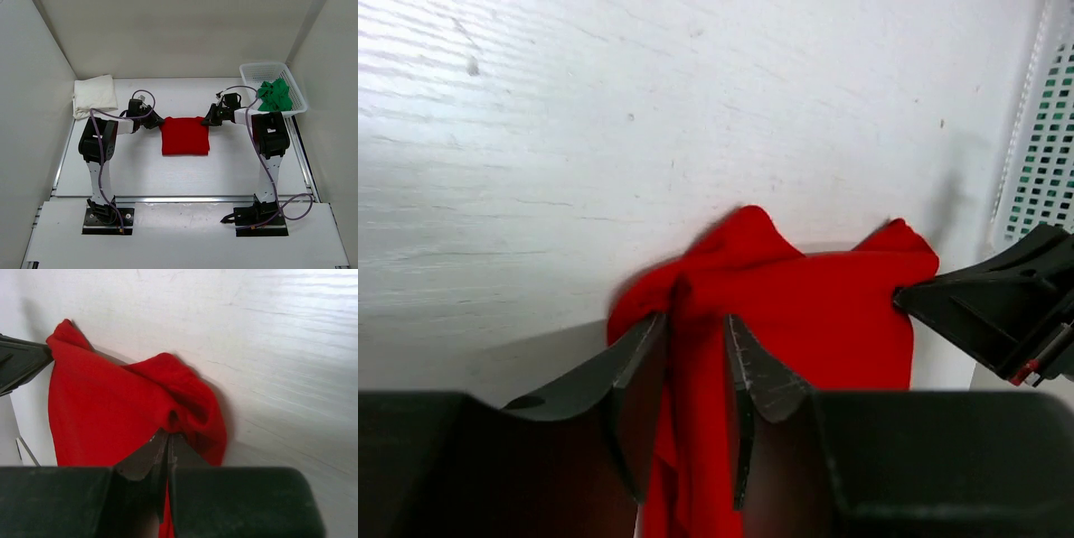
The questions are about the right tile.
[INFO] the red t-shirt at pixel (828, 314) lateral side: Right.
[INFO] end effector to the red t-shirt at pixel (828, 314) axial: 5.2 cm.
